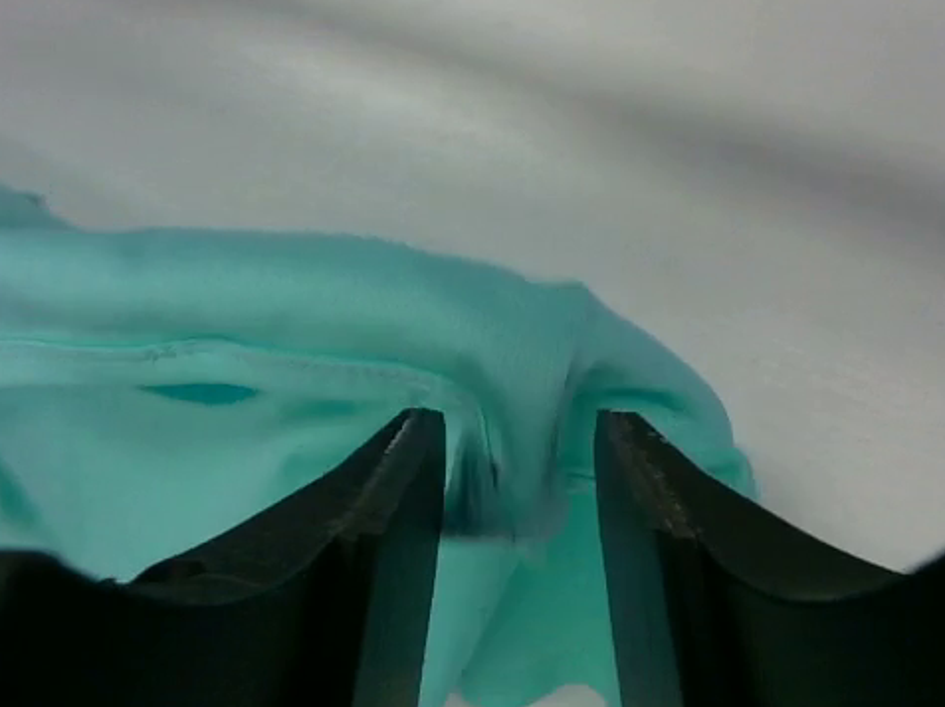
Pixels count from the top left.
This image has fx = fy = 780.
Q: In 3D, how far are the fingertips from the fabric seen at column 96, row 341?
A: 0.210 meters
